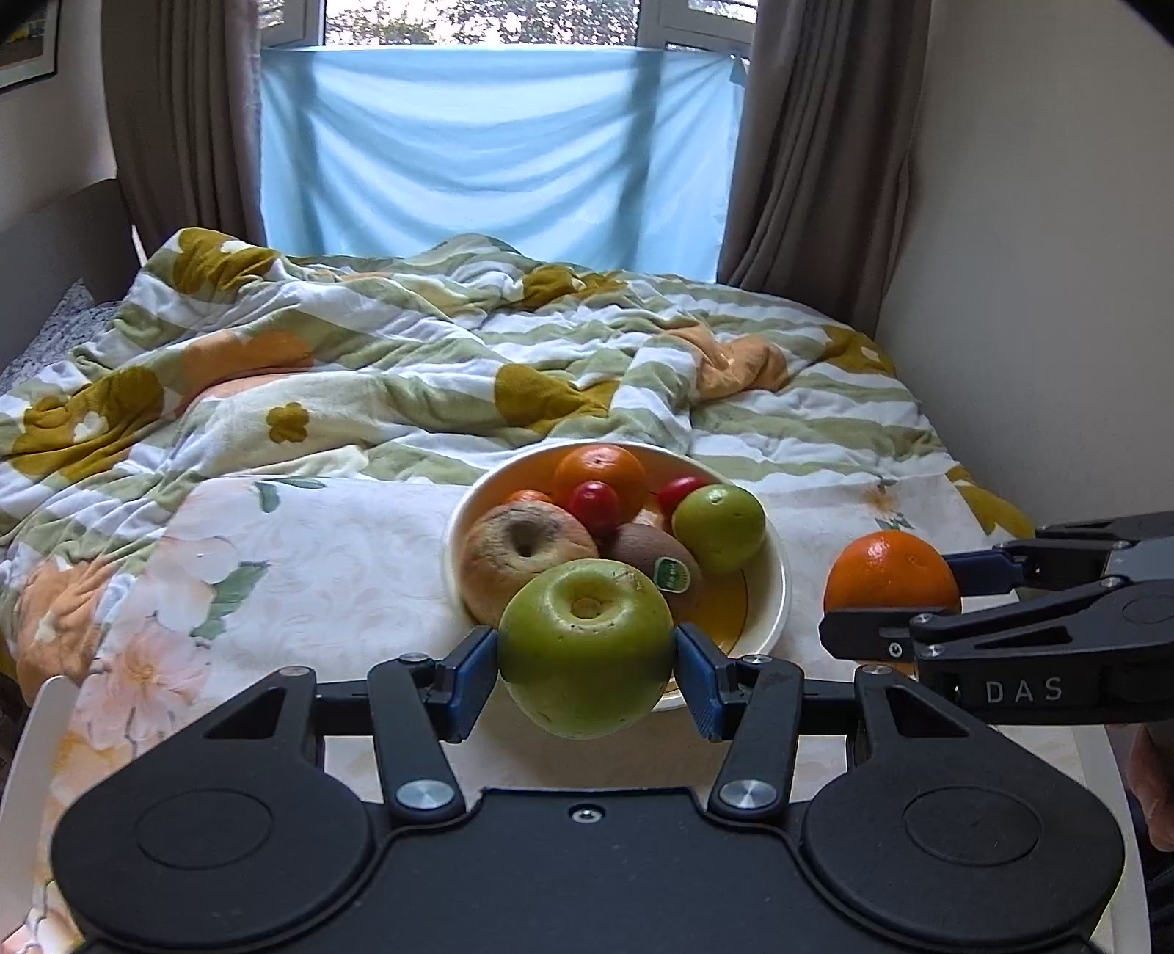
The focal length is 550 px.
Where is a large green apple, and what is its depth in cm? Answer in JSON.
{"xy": [588, 646], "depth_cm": 12.9}
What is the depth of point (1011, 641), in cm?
10.1
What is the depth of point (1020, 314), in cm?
72.7
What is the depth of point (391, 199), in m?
1.263
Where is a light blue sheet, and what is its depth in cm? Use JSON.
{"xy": [500, 147], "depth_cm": 119.3}
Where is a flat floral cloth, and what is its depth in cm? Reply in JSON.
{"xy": [331, 573], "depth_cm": 31.4}
